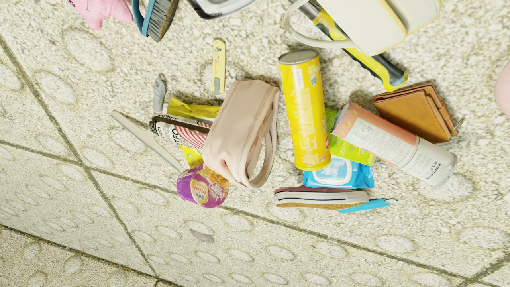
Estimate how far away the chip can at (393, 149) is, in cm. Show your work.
Edges: (336, 116), (452, 174)
Actual size across the view ≈ 23.4 cm
Size in pixels = √((452 − 336)² + (174 − 116)²) = 130 px
Focal length ≈ 370 px
Depth = focal length × actual size / size in pixels = 370 × 23.4 / 130 = 66.6 cm
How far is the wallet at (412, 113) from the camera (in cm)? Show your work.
Edges: (376, 95), (456, 136)
Actual size across the view ≈ 16.0 cm
Size in pixels = √((456 − 376)² + (136 − 95)²) = 90 px
Depth = focal length × actual size / size in pixels = 370 × 16.0 / 90 = 65.8 cm
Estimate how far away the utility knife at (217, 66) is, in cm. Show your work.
Edges: (219, 38), (217, 95)
Actual size across the view ≈ 11.4 cm
Size in pixels = √((219 − 217)² + (95 − 38)²) = 57 px
Depth = focal length × actual size / size in pixels = 370 × 11.4 / 57 = 74.0 cm
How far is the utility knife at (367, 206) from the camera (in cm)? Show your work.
Edges: (338, 210), (397, 200)
Actual size across the view ≈ 15.5 cm
Size in pixels = √((397 − 338)² + (210 − 200)²) = 60 px
Depth = focal length × actual size / size in pixels = 370 × 15.5 / 60 = 95.6 cm
